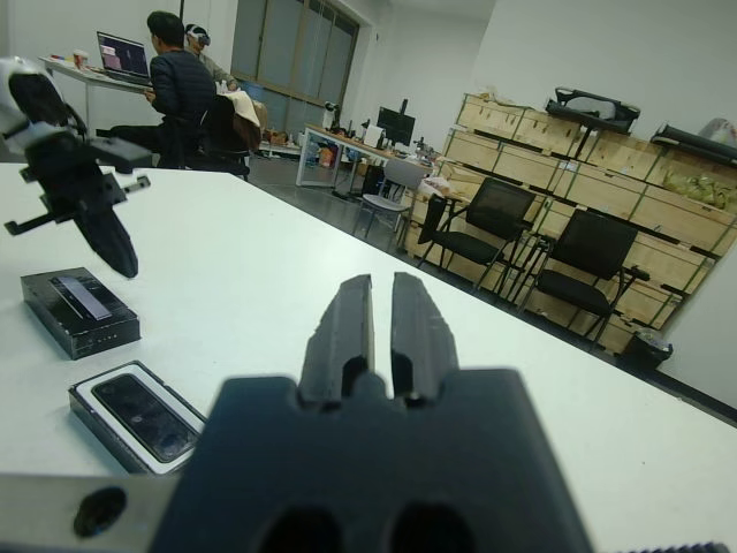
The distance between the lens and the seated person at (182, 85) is 1.84 meters.
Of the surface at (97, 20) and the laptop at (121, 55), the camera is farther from the surface at (97, 20).
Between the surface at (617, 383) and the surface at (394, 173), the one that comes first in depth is the surface at (617, 383).
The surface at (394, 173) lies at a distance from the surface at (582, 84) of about 1.64 meters.
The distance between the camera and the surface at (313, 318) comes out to 0.44 meters.
